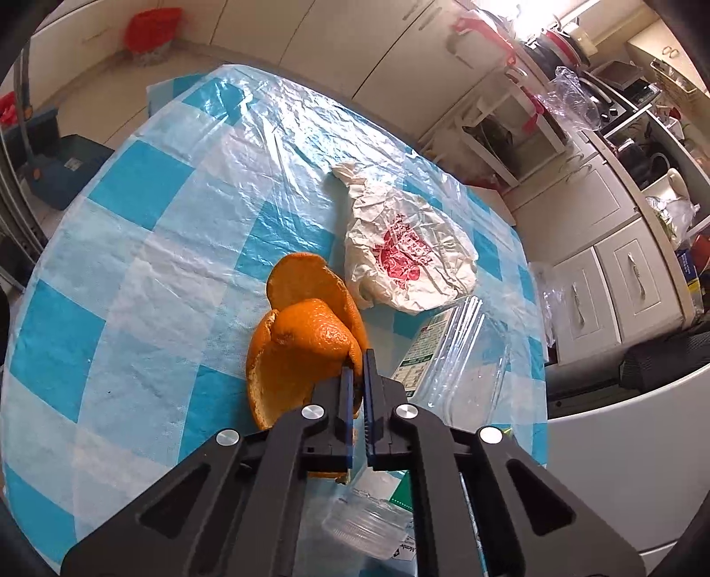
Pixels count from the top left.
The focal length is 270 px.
i need the depth for the blue-and-white checked plastic tablecloth seen at (132, 275)
[m]
=> 0.109
i need the depth for the curled orange peel seen at (306, 350)
[m]
=> 0.105
i need the depth for the spot at (280, 452)
[m]
=> 0.057
i need the depth for the spot at (148, 121)
[m]
=> 0.133
i need the depth for the spot at (401, 154)
[m]
=> 0.286
i need the depth for the spot at (267, 219)
[m]
=> 0.168
